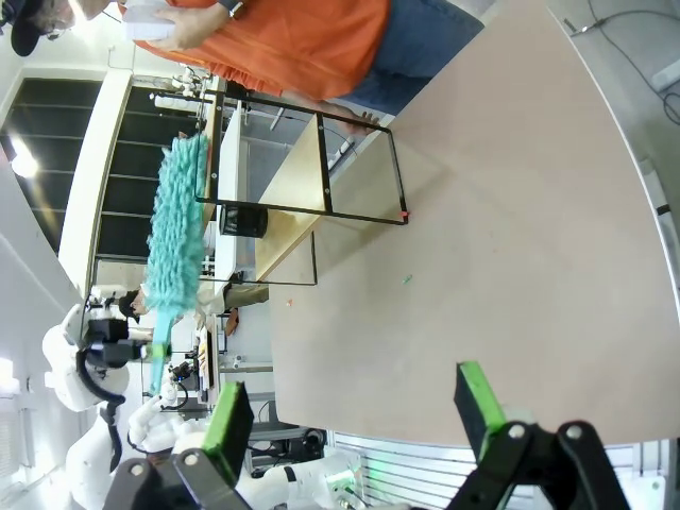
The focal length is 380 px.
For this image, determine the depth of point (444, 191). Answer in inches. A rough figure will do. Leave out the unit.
23
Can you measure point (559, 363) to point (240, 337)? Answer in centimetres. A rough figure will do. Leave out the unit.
437
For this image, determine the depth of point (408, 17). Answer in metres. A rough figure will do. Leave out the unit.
0.68
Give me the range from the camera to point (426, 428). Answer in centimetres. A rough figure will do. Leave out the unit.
57
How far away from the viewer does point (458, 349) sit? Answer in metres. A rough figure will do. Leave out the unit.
0.53
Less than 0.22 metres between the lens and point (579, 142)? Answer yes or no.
No.
